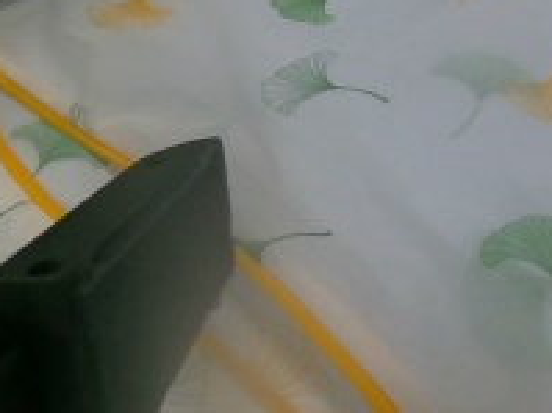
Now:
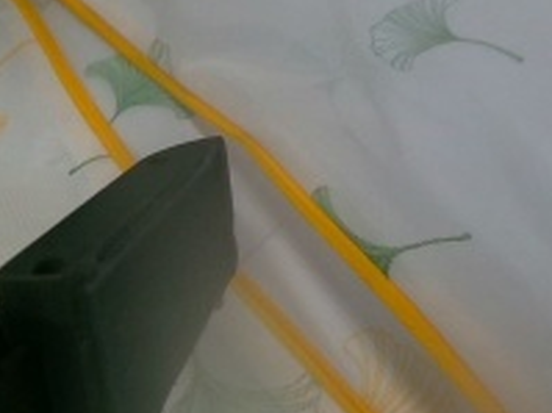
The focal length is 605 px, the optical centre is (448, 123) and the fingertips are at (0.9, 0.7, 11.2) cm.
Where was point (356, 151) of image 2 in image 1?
[242, 177]
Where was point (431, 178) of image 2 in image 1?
[302, 192]
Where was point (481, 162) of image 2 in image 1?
[346, 178]
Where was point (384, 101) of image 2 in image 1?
[269, 139]
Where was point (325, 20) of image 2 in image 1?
[223, 79]
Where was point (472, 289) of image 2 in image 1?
[330, 270]
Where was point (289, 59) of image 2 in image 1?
[191, 112]
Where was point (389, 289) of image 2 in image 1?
[260, 272]
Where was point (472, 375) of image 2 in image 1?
[332, 337]
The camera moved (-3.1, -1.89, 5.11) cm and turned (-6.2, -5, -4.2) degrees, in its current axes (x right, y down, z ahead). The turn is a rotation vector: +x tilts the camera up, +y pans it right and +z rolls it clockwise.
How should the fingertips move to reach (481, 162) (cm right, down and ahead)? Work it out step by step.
Match in image 1: (346, 178)
Lens distortion: small
Without the rotation = (346, 178) rotated by (6.2, 5, 4.2) degrees = (399, 107)
Parallax in x = 399 - 481 = -82 px
Pixels from centre = 399 - 448 = -49 px
Depth = (focal length × move right - pixels from centre × move ahead) / parallax = (605 × (-3.1) - (-49) × 5.11) / (-82) = (-1875.5 - (-250.39)) / (-82) = -1625.11 / (-82) = 19.8 cm
Right of the camera = (x - centre x) × depth / focal length = (481 - 448) × 19.8 / 605 = 1.1 cm
Down from the camera = (y - centre y) × depth / focal length = (162 - 123) × 19.8 / 605 = 1.3 cm
Offset = (right, down, depth) - fingertips = (1.1, 1.3, 19.8) - (0.9, 0.7, 11.2) = (0.2, 0.6, 8.6) cm
Between the fingers? no
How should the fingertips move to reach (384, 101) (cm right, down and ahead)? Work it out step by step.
Match in image 1: (269, 139)
Lens distortion: small
Without the rotation = (269, 139) rotated by (6.2, 5, 4.2) degrees = (326, 63)
Parallax in x = 326 - 384 = -58 px
Pixels from centre = 326 - 448 = -122 px
Depth = (focal length × move right - pixels from centre × move ahead) / parallax = (605 × (-3.1) - (-122) × 5.11) / (-58) = (-1875.5 - (-623.42)) / (-58) = -1252.08 / (-58) = 21.6 cm
Right of the camera = (x - centre x) × depth / focal length = (384 - 448) × 21.6 / 605 = -2.3 cm
Down from the camera = (y - centre y) × depth / focal length = (101 - 123) × 21.6 / 605 = -0.8 cm
Offset = (right, down, depth) - fingertips = (-2.3, -0.8, 21.6) - (0.9, 0.7, 11.2) = (-3.2, -1.5, 10.4) cm
Between the fingers? no
